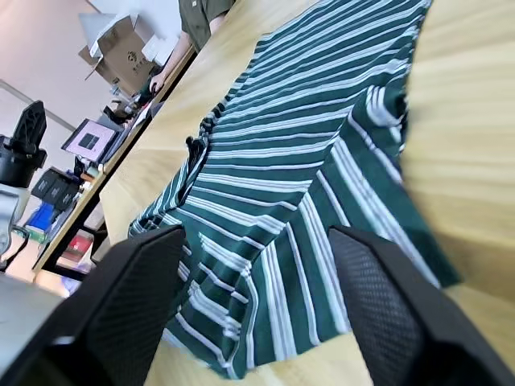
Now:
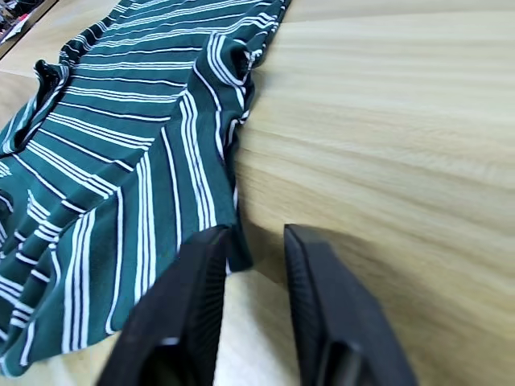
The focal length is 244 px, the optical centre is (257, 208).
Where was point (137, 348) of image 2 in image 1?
on the gripper
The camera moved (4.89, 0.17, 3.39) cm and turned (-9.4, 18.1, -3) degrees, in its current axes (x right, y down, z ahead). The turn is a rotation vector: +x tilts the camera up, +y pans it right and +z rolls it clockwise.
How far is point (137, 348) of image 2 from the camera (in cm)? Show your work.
Match in image 1: it moves with the camera, so can't triangulate
Depth ≈ 5.1 cm
